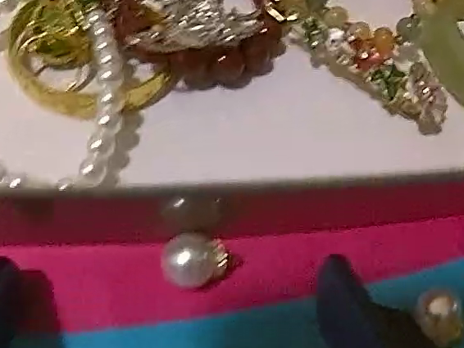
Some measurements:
[INFO] the pearl pendant at pixel (x=193, y=258) grasp width: 0.017 m
